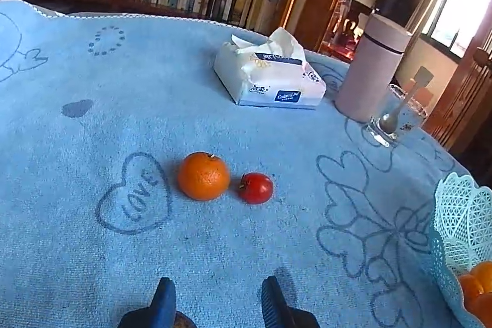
Query: If a strip of tape covers one side edge of the picture far enough to hide the tissue pack but not the pink flask, which edge is it on: left or right?
Result: left
Query: Seen from behind a backlit sign showing this photo, does the tissue pack appear to the left or right of the pink flask?
Result: right
Query: If the two objects were actually the same size, which would look bigger in the image, the tomato at (x=255, y=188) or the pink flask?
Result: the tomato
